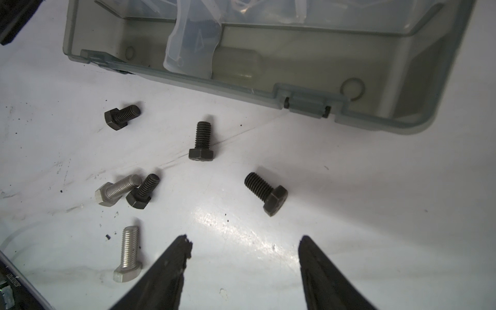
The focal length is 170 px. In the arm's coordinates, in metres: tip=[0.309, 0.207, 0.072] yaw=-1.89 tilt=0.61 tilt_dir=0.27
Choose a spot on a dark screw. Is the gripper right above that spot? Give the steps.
Dark screw: at (272, 196)
Going straight down, the gripper lands at: (265, 209)
Gap right in the image ≈ 0.011 m
Gap up in the image ≈ 0.016 m
Image right, in the arm's axes = (cos(yaw), sin(yaw)) = (cos(-1.89), sin(-1.89)) = (-0.314, -0.949)
Image up, in the arm's axes = (-sin(yaw), cos(yaw)) = (0.949, -0.314)
Move = gap right × image right + gap up × image up = 0.011 × (-0.314, -0.949) + 0.016 × (0.949, -0.314) = (0.012, -0.015) m
Goal = tip + move = (0.309, 0.207) + (0.012, -0.015) = (0.321, 0.192) m
Distance to move = √(0.012² + (-0.015)²) = 0.019 m
Lined up (within 0.02 m)? 0.019 < 0.02, so yes
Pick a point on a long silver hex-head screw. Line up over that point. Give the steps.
Long silver hex-head screw: at (128, 270)
Going straight down, the gripper lands at: (265, 209)
Gap right in the image ≈ -0.149 m
Gap up in the image ≈ -0.072 m
Image right, in the arm's axes = (cos(yaw), sin(yaw)) = (cos(-1.89), sin(-1.89)) = (-0.314, -0.949)
Image up, in the arm's axes = (-sin(yaw), cos(yaw)) = (0.949, -0.314)
Move = gap right × image right + gap up × image up = -0.149 × (-0.314, -0.949) + (-0.072) × (0.949, -0.314) = (-0.022, 0.164) m
Goal = tip + move = (0.309, 0.207) + (-0.022, 0.164) = (0.287, 0.371) m
Distance to move = √((-0.022)² + 0.164²) = 0.165 m
Lined up before the move (within 0.02 m)? 0.165 ≥ 0.02, so no
